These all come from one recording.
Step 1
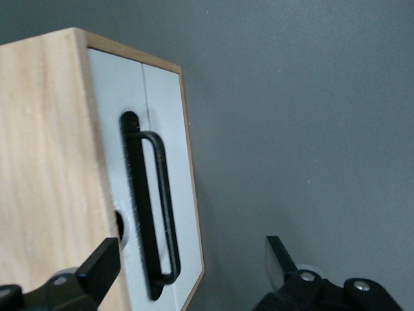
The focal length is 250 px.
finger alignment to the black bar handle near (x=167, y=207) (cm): 3 left / 0 up
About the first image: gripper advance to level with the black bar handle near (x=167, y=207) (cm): 9
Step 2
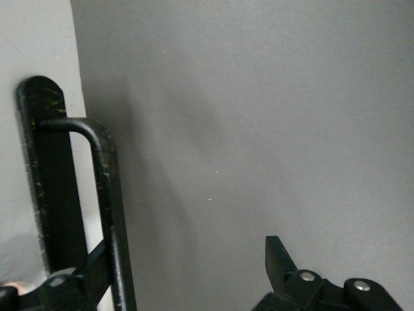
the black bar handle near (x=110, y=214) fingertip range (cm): 6
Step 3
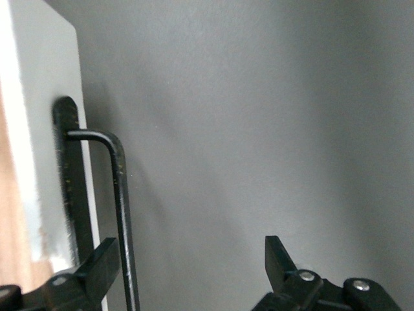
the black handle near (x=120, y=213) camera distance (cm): 18
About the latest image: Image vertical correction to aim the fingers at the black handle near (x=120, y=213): up
